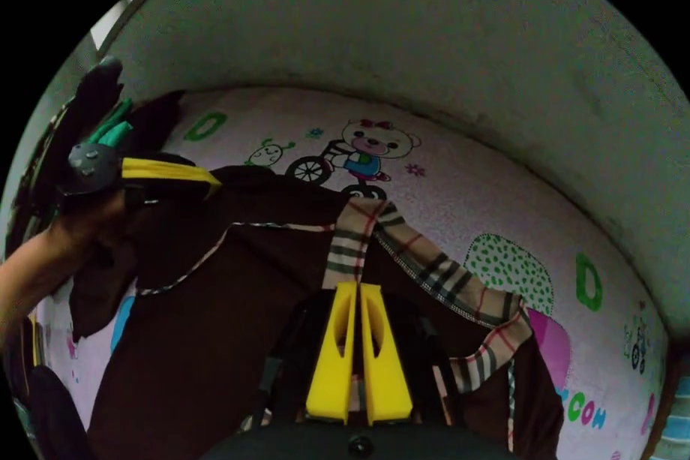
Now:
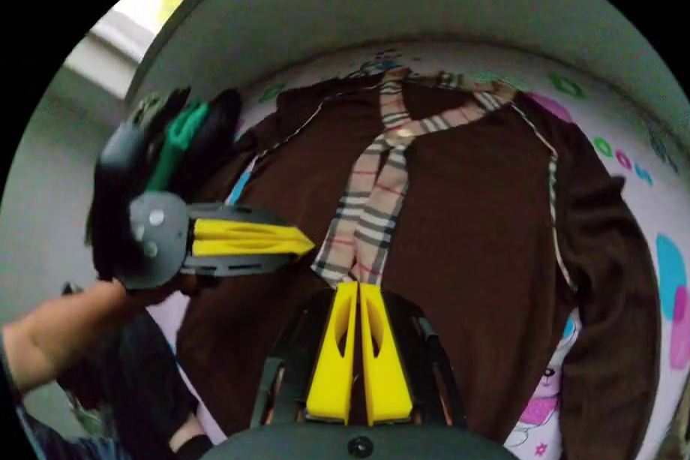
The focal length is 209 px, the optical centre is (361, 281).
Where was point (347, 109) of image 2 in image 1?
[261, 274]
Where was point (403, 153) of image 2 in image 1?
hidden
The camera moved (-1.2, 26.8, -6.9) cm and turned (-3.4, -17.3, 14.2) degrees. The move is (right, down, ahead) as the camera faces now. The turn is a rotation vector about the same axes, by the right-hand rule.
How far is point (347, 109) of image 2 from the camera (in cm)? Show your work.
Same point in image 1: (261, 274)
Lens distortion: too large to triangulate
Depth ≈ 26.6 cm
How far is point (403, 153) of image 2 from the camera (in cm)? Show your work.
Same point in image 1: hidden, so can't triangulate
Depth ≈ 21.9 cm
